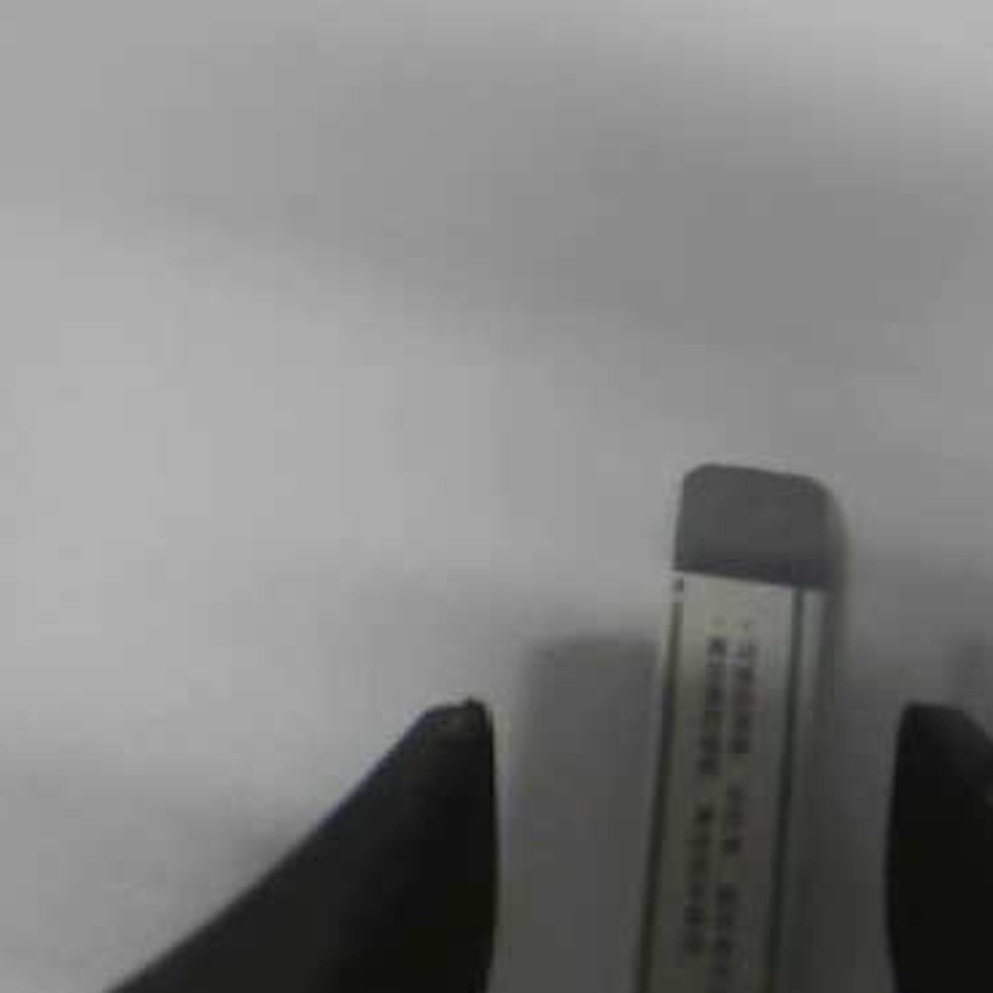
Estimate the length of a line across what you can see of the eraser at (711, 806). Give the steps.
Real size ≈ 1.5 cm
Endpoints: (652, 800), (804, 817)
Size in pixels = √((804 − 652)² + (817 − 800)²) = 153 px
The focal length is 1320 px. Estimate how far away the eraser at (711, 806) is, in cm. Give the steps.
Depth = focal length × real size ÷ size in pixels = 1320 × 1.5 ÷ 153 = 12.9 cm
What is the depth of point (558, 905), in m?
0.134
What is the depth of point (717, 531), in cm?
13.3
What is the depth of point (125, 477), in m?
0.139
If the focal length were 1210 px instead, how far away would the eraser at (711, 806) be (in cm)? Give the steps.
Depth = focal length × real size ÷ size in pixels = 1210 × 1.5 ÷ 153 = 11.9 cm
